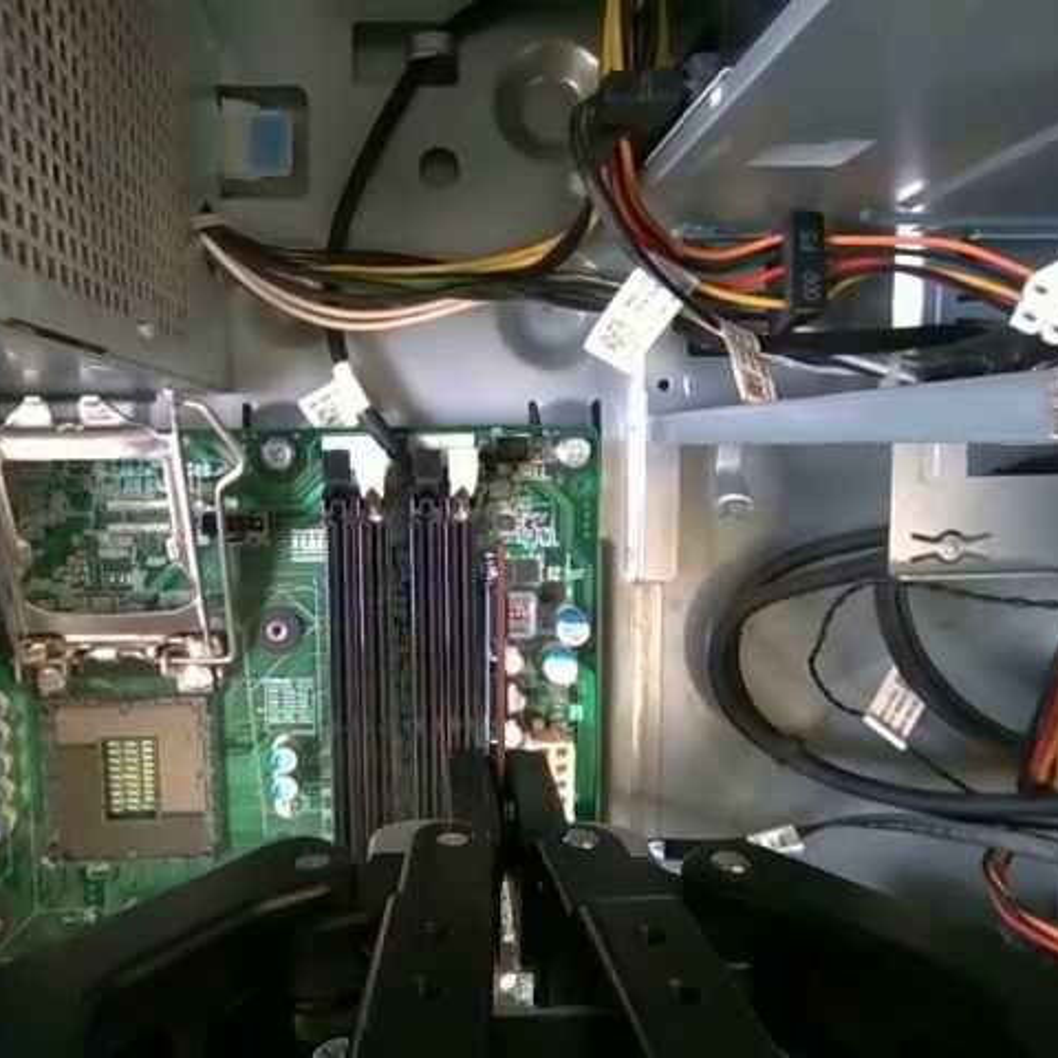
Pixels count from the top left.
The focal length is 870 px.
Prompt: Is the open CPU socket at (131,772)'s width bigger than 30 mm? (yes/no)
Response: Yes.

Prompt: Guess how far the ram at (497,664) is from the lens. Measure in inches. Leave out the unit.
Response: 8.3

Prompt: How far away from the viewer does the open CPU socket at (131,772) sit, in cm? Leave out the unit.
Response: 21.7

